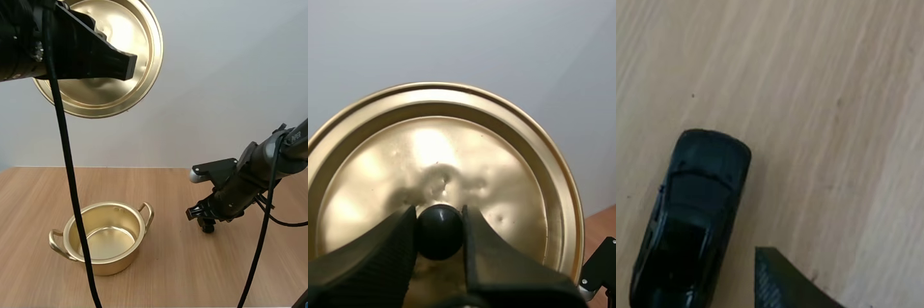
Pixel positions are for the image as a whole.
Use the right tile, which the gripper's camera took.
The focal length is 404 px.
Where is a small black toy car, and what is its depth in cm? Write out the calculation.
Location: (692, 227)
Edge pixels: (650, 218), (728, 241)
Size in the image = √((728 - 650)² + (241 - 218)²) = 81 px
Physical size ≈ 2.7 cm
Distance = focal length × physical size / size in the image = 404 × 2.7 / 81 = 13.5 cm
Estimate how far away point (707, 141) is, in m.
0.141
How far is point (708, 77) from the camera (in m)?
0.160
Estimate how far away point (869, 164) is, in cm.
15.3
